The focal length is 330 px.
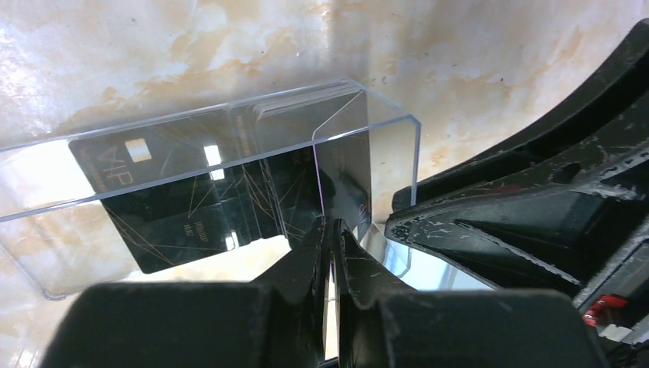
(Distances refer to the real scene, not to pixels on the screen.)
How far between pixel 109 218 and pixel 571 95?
0.736ft

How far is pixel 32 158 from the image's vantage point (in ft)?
0.485

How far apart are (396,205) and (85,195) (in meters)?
0.156

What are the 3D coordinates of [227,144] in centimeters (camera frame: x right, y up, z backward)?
(-5.0, 1.9, -16.3)

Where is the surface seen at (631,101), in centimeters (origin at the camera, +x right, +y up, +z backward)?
(10.7, 2.9, -11.6)

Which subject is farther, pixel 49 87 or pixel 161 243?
pixel 161 243

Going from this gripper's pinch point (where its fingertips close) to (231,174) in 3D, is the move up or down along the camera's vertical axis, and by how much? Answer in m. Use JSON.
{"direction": "up", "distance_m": 0.024}

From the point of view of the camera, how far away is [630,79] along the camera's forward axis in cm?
11.2

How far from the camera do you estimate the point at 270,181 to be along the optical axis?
0.585ft

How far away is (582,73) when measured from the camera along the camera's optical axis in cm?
23.5

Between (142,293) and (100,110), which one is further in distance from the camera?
(100,110)

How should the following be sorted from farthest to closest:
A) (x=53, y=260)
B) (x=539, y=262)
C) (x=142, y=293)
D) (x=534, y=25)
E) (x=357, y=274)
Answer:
1. (x=534, y=25)
2. (x=53, y=260)
3. (x=539, y=262)
4. (x=357, y=274)
5. (x=142, y=293)

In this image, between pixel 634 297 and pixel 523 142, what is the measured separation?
67 millimetres

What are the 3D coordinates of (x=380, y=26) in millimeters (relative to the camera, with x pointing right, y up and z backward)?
(26, 81, -169)

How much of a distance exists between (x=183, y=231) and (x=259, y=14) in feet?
0.400

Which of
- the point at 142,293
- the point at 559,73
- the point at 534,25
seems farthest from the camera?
the point at 559,73

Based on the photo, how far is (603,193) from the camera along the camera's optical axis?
0.335 feet

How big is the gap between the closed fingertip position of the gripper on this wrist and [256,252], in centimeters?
8.9

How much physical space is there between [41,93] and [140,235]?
0.081 metres

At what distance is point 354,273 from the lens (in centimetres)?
8.4

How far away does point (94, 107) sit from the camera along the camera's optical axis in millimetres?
146

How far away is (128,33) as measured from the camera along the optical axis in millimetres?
136

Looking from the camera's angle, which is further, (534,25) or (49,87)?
(534,25)

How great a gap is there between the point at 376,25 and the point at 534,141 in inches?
3.69

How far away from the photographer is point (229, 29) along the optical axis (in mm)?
147

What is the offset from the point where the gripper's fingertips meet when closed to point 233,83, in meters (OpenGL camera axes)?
(-0.047, 0.068, -0.011)

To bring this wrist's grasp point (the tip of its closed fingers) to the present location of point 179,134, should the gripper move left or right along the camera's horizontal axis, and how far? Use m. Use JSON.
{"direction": "left", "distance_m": 0.073}
